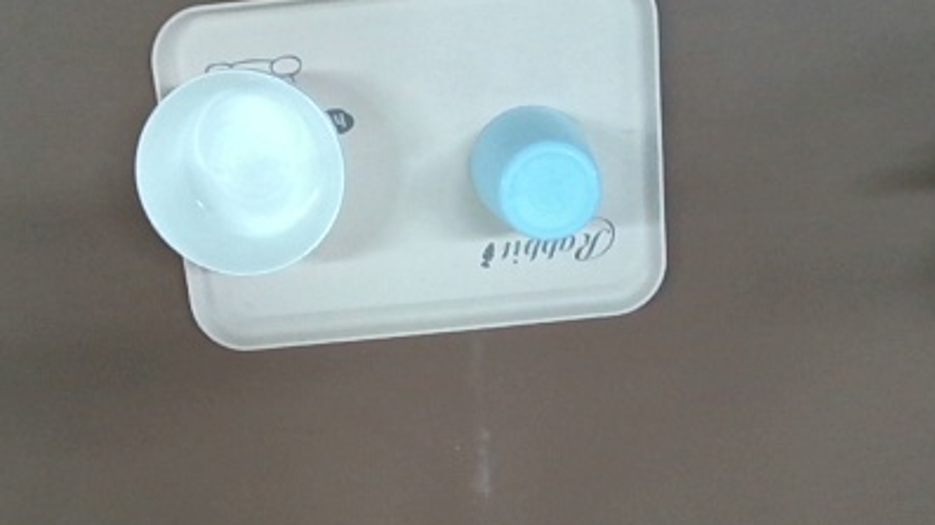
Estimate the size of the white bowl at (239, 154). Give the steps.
Physical span ≈ 11.7 cm
Opposite edges: (137, 173), (342, 173)
Apparent span = 342 - 137 = 205 px
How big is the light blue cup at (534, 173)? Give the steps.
Physical span ≈ 6.7 cm
Opposite edges: (481, 196), (589, 151)
Apparent span = √((589 - 481)² + (196 - 151)²) = 117 px
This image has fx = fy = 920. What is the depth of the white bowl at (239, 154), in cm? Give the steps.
Depth = focal length × physical span / apparent span = 920 × 11.7 / 205 = 52.5 cm
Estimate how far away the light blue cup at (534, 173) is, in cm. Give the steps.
Depth = focal length × physical span / apparent span = 920 × 6.7 / 117 = 52.7 cm
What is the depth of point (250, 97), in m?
0.540
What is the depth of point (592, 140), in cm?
56.7
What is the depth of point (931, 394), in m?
0.609
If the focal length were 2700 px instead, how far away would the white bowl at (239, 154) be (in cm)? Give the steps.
Depth = focal length × physical span / apparent span = 2700 × 11.7 / 205 = 154.1 cm
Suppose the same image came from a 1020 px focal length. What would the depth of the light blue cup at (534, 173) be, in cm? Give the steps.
Depth = focal length × physical span / apparent span = 1020 × 6.7 / 117 = 58.4 cm
